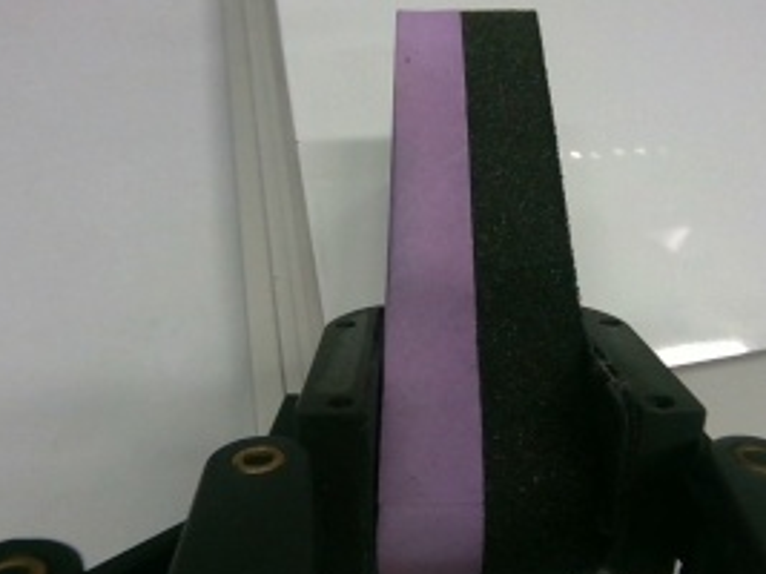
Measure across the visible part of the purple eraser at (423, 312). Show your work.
True span ≈ 1.3 cm
Endpoints: (385, 312), (474, 312)
Apparent span = 474 − 385 = 89 px
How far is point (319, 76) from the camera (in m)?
0.192
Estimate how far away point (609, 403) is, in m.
0.079
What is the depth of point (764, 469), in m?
0.070
